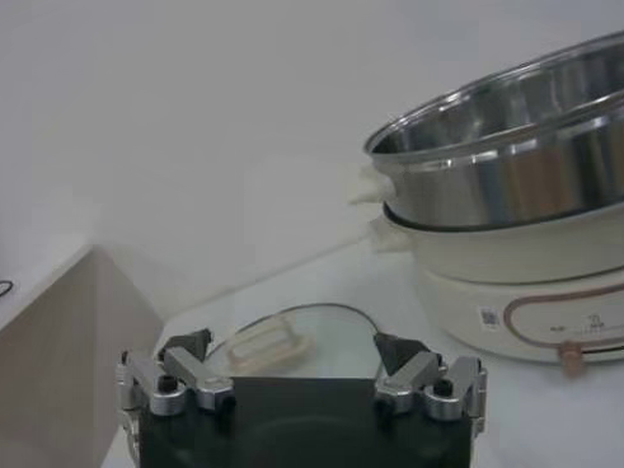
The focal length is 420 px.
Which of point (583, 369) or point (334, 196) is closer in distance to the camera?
point (583, 369)

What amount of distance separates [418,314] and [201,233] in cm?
42.8

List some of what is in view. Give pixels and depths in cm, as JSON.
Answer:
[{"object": "steamer", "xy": [530, 165], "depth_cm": 31.5}, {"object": "cover", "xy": [266, 341], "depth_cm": 53.8}]

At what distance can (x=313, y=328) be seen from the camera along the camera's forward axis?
0.60m

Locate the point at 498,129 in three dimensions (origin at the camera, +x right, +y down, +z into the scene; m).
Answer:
(0.231, -0.130, 0.538)

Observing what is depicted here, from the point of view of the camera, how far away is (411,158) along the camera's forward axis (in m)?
0.37

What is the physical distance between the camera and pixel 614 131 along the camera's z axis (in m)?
0.30

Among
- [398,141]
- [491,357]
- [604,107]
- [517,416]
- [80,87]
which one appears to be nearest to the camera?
[604,107]

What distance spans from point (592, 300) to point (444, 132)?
0.885 feet

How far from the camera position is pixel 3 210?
28.75 inches

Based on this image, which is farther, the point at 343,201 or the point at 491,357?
the point at 343,201

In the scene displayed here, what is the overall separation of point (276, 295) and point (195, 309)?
0.19 metres

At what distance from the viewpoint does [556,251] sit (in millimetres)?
340

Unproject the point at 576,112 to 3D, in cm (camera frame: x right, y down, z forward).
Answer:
(17.7, -8.2, 29.5)

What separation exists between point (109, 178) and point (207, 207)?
0.603ft

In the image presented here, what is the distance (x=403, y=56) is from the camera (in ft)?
2.29

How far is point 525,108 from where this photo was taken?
0.52 m

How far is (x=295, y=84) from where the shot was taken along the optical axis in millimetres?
702
